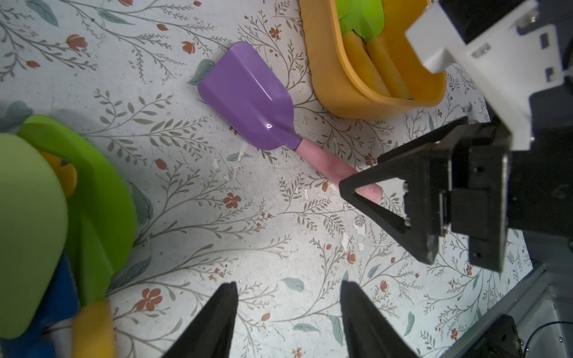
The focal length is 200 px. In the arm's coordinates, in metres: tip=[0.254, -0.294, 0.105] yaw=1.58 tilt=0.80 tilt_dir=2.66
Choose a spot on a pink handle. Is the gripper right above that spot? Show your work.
Pink handle: pixel (317, 159)
Spot straight below the gripper: (241, 263)
Offset right in the image ≈ 0.063 m
Offset up in the image ≈ 0.087 m
Image right, in the arm's axes = (cos(yaw), sin(yaw)) = (cos(1.58), sin(1.58)) = (-0.009, 1.000)
Image up, in the arm's axes = (-sin(yaw), cos(yaw)) = (-1.000, -0.009)
Move = offset right * image right + offset up * image up = 0.063 * (-0.009, 1.000) + 0.087 * (-1.000, -0.009) = (-0.088, 0.062) m
New position = tip + move = (0.254, -0.294) + (-0.088, 0.062) = (0.166, -0.232) m
Length of the move = sqrt((-0.088)^2 + 0.062^2) = 0.108 m
Lined up (within 0.02 m)? 0.108 >= 0.02, so no
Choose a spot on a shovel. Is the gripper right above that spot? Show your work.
Shovel: pixel (241, 88)
Spot straight below the gripper: (241, 263)
Offset right in the image ≈ -0.012 m
Offset up in the image ≈ 0.138 m
Image right, in the arm's axes = (cos(yaw), sin(yaw)) = (cos(1.58), sin(1.58)) = (-0.009, 1.000)
Image up, in the arm's axes = (-sin(yaw), cos(yaw)) = (-1.000, -0.009)
Move = offset right * image right + offset up * image up = -0.012 * (-0.009, 1.000) + 0.138 * (-1.000, -0.009) = (-0.138, -0.013) m
New position = tip + move = (0.254, -0.294) + (-0.138, -0.013) = (0.116, -0.307) m
Length of the move = sqrt((-0.138)^2 + (-0.013)^2) = 0.139 m
Lined up (within 0.02 m)? 0.139 >= 0.02, so no
